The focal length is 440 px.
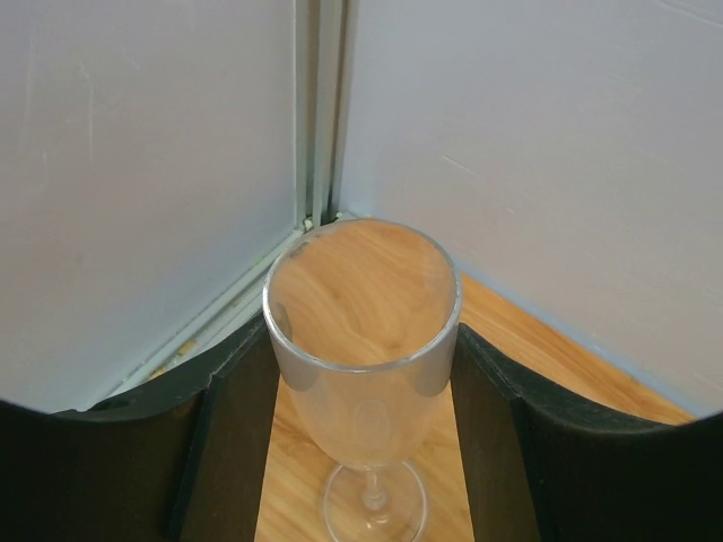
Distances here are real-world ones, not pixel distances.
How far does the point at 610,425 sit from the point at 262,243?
0.375 metres

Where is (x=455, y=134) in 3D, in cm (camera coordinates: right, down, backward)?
(6.3, -10.1, -31.7)

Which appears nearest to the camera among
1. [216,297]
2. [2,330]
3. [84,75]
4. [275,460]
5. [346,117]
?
[84,75]

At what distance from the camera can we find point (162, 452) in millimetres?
61

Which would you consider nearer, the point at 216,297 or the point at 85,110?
the point at 85,110

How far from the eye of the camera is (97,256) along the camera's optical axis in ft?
0.853

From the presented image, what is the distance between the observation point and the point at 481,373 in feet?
0.341

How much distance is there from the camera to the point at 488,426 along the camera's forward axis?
0.097 m

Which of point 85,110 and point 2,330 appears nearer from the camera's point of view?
point 85,110

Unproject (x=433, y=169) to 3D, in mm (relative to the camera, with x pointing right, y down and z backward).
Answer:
(51, -83, -349)

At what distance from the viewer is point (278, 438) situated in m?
0.295

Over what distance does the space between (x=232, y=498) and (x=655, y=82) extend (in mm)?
268

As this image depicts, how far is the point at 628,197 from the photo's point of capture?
27.2 cm

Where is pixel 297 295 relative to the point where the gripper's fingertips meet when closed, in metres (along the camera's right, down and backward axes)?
(-0.022, -0.012, 0.007)

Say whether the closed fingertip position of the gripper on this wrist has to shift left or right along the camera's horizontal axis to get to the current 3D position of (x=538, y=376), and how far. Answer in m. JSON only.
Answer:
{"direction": "right", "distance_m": 0.038}

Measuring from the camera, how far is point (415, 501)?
0.926ft

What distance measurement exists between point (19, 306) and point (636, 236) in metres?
0.368

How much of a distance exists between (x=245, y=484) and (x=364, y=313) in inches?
2.88

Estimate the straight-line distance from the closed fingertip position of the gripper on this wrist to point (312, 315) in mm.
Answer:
19

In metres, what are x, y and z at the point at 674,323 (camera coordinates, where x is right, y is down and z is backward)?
(0.216, 0.034, -0.307)

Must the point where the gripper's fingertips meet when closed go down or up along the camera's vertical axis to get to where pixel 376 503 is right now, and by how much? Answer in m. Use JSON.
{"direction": "down", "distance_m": 0.125}

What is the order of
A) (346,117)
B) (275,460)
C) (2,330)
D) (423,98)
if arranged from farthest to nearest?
(346,117) → (423,98) → (275,460) → (2,330)

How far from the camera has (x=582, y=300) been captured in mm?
343

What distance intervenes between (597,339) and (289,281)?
31.0 centimetres

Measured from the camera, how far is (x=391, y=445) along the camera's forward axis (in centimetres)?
13.2

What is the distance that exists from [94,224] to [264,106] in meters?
0.137
